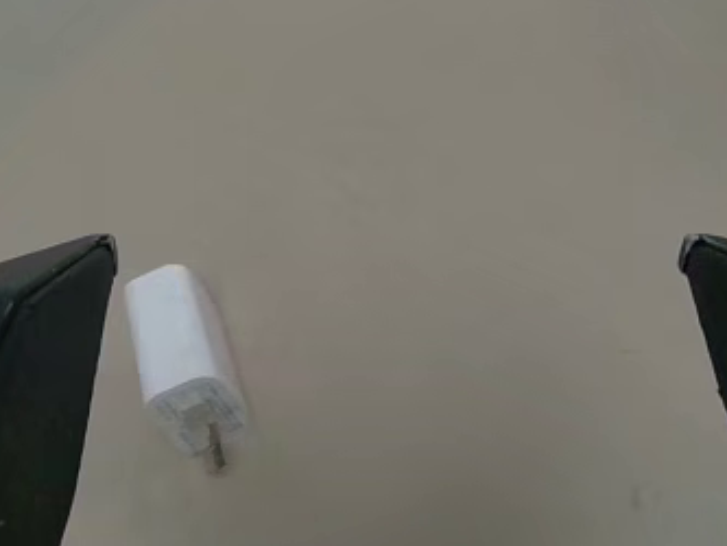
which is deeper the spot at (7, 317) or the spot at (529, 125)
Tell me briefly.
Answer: I think the spot at (529, 125).
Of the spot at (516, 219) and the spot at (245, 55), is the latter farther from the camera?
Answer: yep
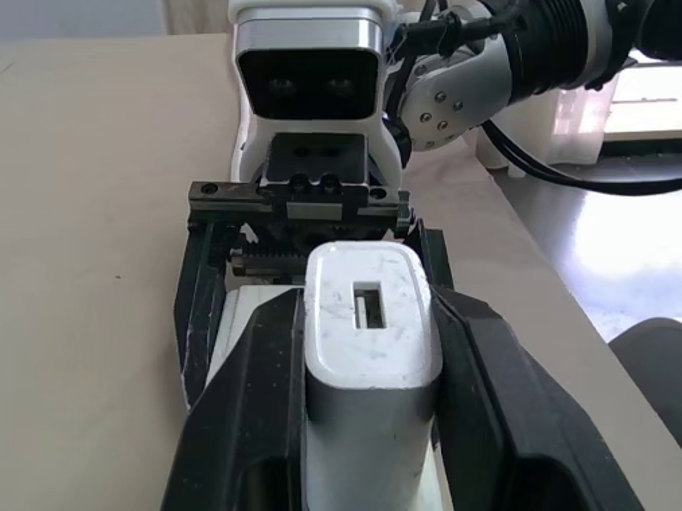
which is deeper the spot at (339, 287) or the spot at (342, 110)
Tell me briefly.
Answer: I think the spot at (342, 110).
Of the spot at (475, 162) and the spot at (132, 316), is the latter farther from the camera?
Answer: nope
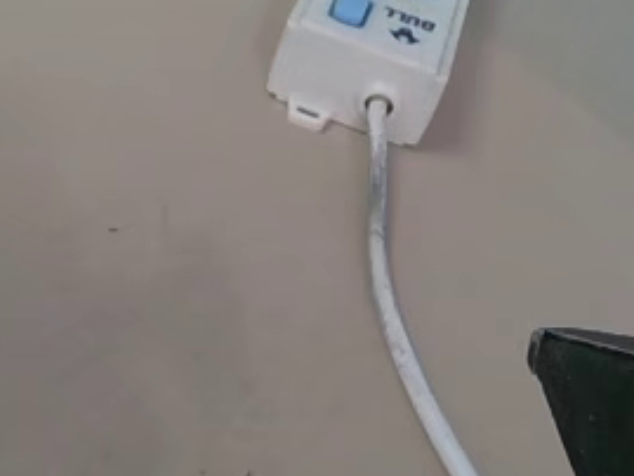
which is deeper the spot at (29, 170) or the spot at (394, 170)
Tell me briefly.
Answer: I think the spot at (394, 170).
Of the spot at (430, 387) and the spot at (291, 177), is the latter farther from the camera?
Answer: yep
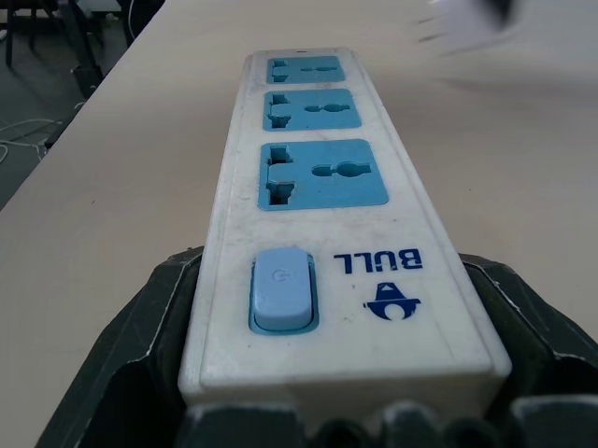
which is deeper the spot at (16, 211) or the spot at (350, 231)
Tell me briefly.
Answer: I think the spot at (16, 211).
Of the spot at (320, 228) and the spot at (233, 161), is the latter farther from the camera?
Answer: yep
